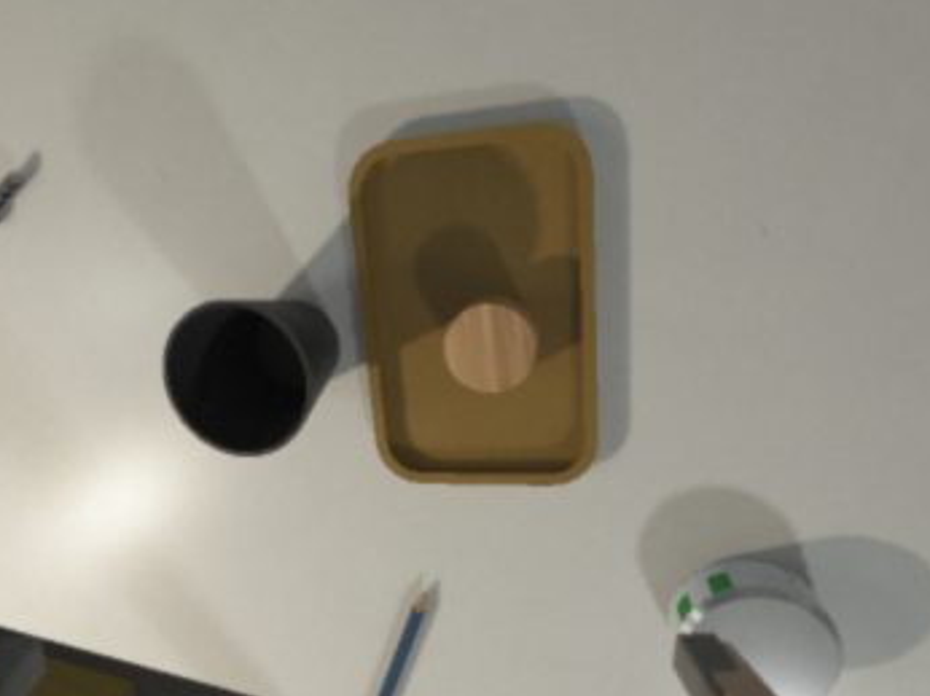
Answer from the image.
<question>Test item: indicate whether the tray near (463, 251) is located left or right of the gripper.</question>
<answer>right</answer>
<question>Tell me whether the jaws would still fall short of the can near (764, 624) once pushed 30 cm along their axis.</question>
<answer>no</answer>
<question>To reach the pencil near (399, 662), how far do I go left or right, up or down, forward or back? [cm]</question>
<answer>right: 0.5 cm, then down: 24.8 cm, then forward: 26.8 cm</answer>
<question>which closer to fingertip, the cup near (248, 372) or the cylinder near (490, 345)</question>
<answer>the cylinder</answer>
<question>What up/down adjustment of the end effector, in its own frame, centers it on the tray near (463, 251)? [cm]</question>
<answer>up: 4.0 cm</answer>
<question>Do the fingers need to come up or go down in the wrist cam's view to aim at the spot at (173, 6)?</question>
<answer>up</answer>
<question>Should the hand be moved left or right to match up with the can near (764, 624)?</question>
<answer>right</answer>
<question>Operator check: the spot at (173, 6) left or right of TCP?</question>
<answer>left</answer>
